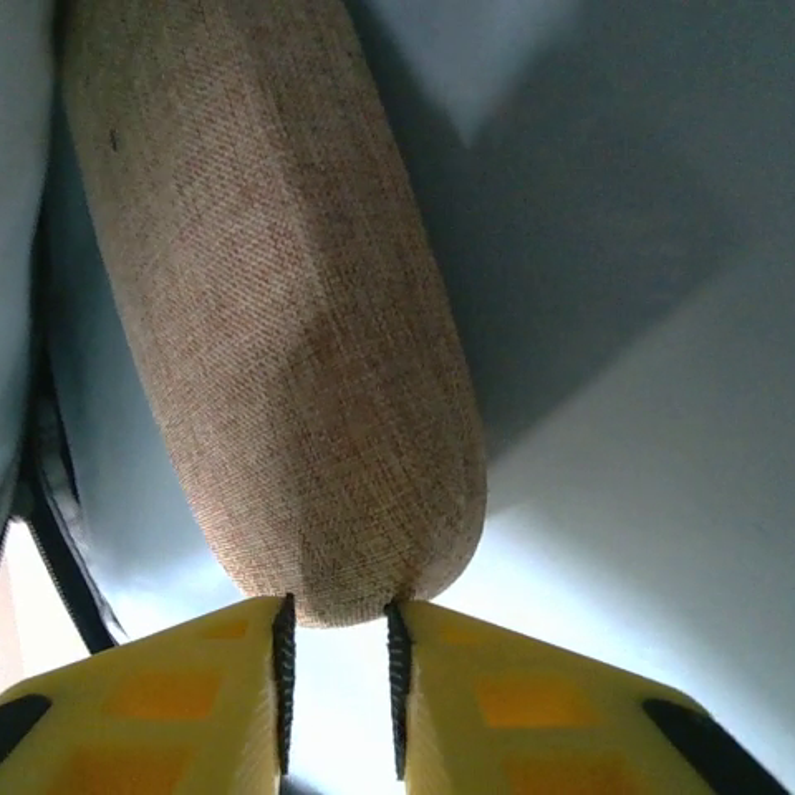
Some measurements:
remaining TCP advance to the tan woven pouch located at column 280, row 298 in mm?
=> Roughly 21 mm
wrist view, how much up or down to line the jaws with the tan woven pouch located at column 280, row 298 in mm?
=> 43 mm up
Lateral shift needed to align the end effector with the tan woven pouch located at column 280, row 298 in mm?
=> 9 mm left
